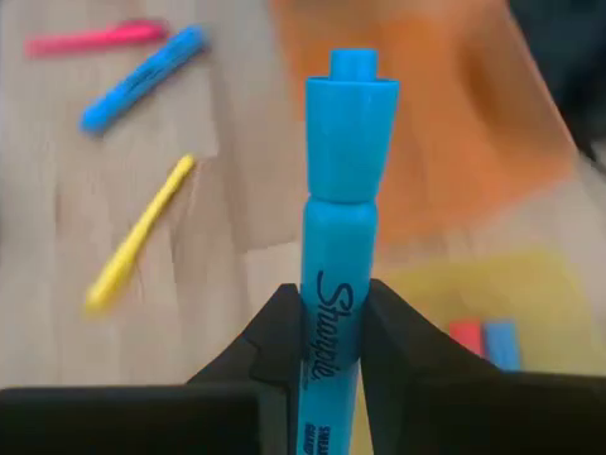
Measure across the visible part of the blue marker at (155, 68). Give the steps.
Physical size ≈ 12.2 cm
Opposite edges: (82, 129), (201, 31)
Size in pixels = √((201 - 82)² + (129 - 31)²) = 154 px
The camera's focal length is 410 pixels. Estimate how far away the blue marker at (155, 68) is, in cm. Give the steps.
Distance from the camera = focal length · physical size / size in pixels = 410 · 12.2 / 154 = 32.5 cm
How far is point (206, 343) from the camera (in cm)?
27.7
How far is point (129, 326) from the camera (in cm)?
28.9
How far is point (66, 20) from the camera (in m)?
0.372
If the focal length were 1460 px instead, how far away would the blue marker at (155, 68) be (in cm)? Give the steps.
Distance from the camera = focal length · physical size / size in pixels = 1460 · 12.2 / 154 = 115.7 cm
